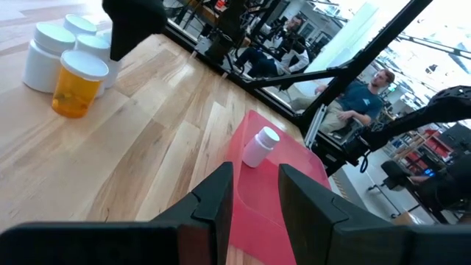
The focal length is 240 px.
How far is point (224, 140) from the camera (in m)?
0.46
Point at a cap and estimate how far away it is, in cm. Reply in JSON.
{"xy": [77, 24], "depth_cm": 29.9}
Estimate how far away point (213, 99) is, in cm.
56.4
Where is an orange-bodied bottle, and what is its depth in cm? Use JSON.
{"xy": [84, 69], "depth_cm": 25.0}
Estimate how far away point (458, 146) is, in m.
3.13
